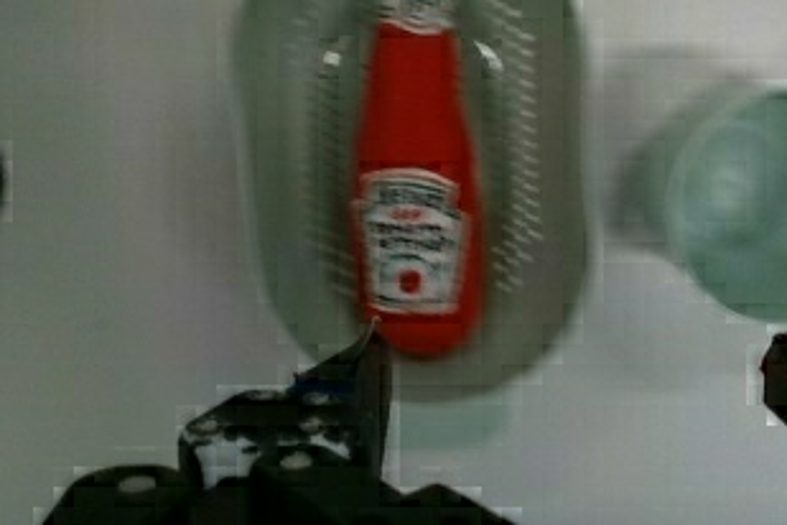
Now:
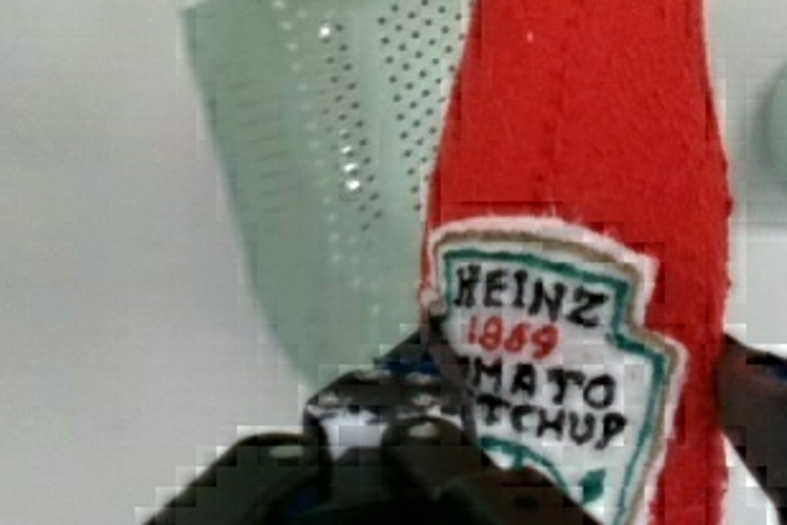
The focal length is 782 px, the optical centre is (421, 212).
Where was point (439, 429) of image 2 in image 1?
on the gripper
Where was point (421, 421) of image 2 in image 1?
on the gripper
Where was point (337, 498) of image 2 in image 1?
on the gripper
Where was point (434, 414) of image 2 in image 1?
on the gripper
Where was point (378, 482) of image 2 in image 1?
on the gripper
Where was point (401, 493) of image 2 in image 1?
on the gripper
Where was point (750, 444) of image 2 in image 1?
on the gripper
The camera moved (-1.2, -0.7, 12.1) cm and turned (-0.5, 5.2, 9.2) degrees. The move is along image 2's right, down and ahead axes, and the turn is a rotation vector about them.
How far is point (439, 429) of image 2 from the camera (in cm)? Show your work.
Match in image 1: it moves with the camera, so can't triangulate
Estimated depth ~ 11.1 cm
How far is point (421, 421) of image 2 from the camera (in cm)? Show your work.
Match in image 1: it moves with the camera, so can't triangulate
Estimated depth ~ 11.2 cm
